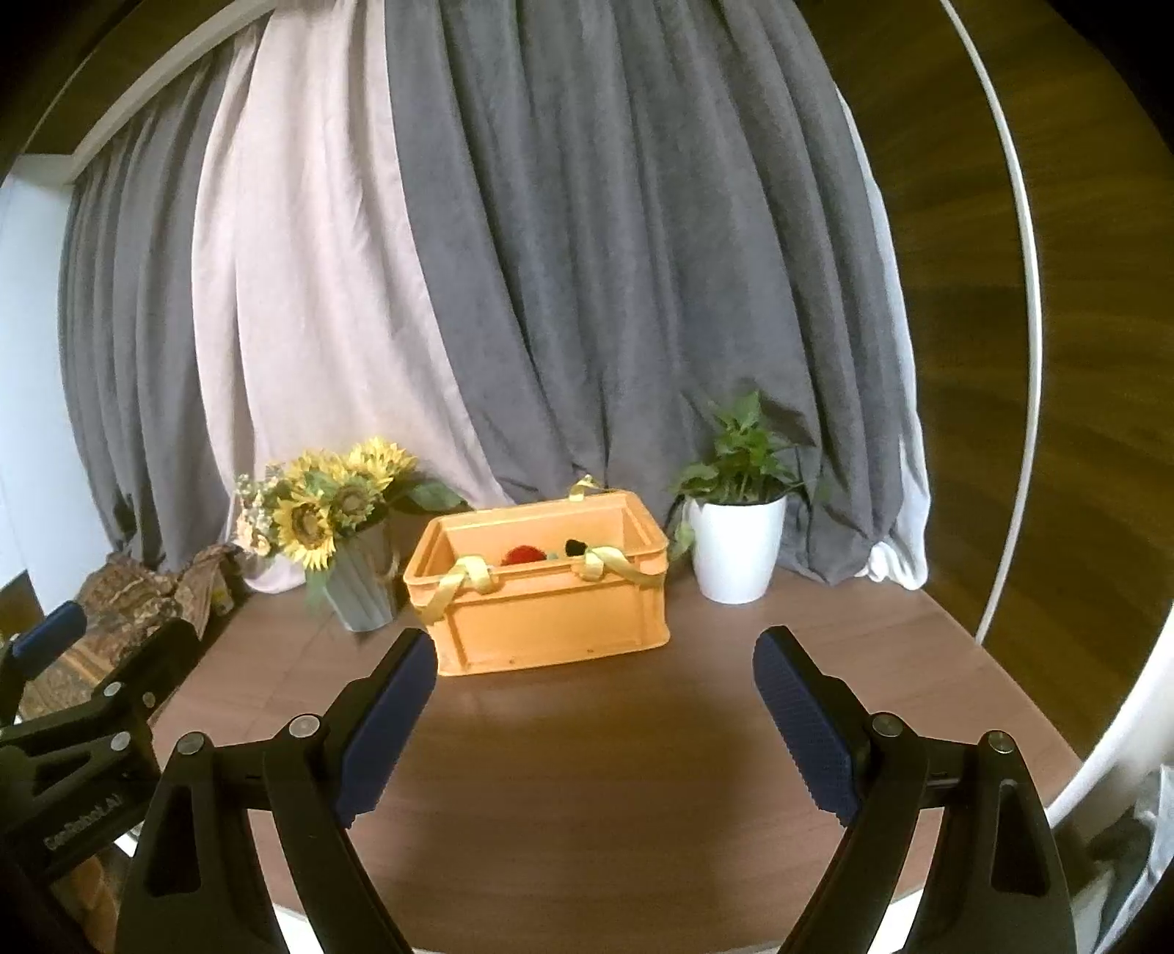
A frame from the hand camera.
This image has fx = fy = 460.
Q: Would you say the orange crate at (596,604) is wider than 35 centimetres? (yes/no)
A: No.
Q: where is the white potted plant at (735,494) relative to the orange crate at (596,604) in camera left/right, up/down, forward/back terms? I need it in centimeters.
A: right by 18.5, up by 12.4 and forward by 8.7
